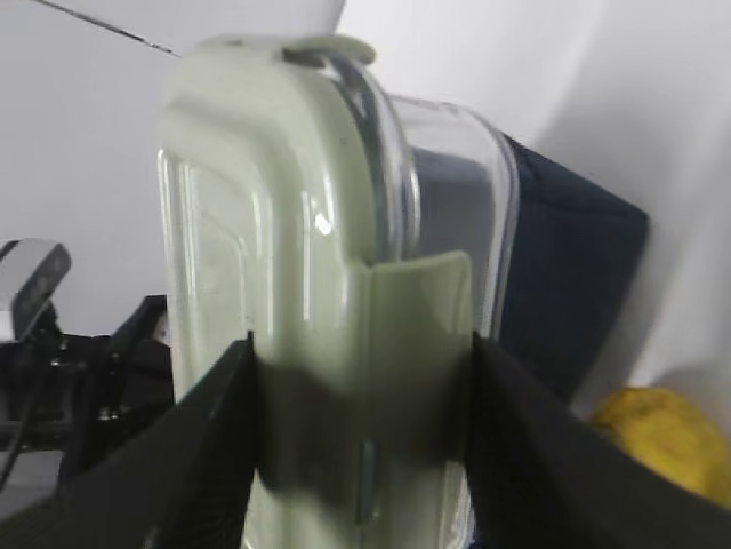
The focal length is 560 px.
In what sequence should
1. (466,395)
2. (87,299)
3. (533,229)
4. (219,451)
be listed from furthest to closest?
(87,299) > (533,229) > (466,395) > (219,451)

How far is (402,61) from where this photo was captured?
2.024 ft

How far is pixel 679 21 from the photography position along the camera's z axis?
1.130 feet

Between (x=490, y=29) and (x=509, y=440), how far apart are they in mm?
480

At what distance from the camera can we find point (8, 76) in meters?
0.679

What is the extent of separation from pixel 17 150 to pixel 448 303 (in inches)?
31.13

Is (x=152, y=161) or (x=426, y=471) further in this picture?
(x=152, y=161)

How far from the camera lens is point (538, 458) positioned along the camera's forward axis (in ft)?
0.244

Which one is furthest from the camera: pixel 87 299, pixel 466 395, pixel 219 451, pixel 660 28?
pixel 87 299

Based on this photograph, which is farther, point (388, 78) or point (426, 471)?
point (388, 78)

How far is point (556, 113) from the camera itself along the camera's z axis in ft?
1.352

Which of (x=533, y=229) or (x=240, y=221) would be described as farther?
(x=533, y=229)

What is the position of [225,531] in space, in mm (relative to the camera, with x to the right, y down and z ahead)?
(-21, 42, 85)

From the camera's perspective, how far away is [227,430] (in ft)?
0.281

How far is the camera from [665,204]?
1.076ft

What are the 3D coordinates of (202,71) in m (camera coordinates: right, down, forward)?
(-0.037, -0.040, 0.125)

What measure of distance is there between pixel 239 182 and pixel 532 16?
42.3cm

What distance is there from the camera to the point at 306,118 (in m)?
0.094

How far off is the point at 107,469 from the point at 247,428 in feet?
0.093

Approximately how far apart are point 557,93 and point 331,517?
384 mm

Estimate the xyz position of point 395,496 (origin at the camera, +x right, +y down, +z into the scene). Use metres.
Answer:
(0.005, 0.044, 0.101)

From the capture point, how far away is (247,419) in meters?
0.097
